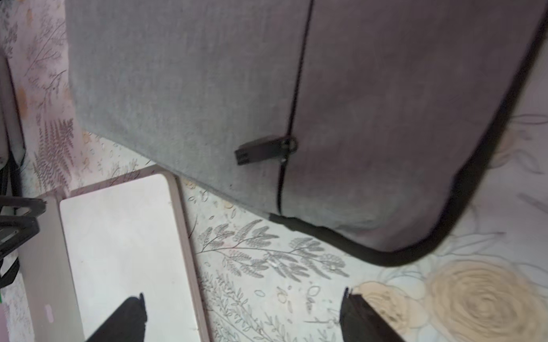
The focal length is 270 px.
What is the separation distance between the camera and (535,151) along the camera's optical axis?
0.111 metres

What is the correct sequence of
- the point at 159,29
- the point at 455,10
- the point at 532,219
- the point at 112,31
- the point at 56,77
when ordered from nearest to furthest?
the point at 455,10
the point at 532,219
the point at 159,29
the point at 112,31
the point at 56,77

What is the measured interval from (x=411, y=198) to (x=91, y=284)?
0.328 metres

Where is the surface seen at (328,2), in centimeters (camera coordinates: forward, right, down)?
(10.4, 2.0, -6.0)

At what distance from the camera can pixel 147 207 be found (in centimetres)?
21.3

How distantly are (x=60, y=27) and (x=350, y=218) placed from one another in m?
0.356

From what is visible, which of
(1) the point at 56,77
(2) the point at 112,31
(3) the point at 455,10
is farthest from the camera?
(1) the point at 56,77

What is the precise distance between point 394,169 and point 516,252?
0.192ft

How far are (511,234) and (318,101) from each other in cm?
8.9

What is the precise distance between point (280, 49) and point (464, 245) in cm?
11.1

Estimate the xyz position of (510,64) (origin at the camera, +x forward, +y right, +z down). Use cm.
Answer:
(9.5, 7.4, -3.2)

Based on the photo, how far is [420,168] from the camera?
10.5cm

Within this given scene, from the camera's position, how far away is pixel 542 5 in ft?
0.295

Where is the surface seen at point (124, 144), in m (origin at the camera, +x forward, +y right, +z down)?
(0.189, -0.113, -0.019)

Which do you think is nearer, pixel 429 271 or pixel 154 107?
pixel 429 271

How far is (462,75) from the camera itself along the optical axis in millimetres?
96

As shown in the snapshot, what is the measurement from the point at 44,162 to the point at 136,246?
237mm

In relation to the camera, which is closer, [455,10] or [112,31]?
[455,10]

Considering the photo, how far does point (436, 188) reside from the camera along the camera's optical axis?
0.106 m

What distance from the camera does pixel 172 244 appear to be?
0.204m

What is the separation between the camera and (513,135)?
0.371 ft

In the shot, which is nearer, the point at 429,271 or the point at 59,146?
the point at 429,271

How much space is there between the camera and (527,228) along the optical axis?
115 mm
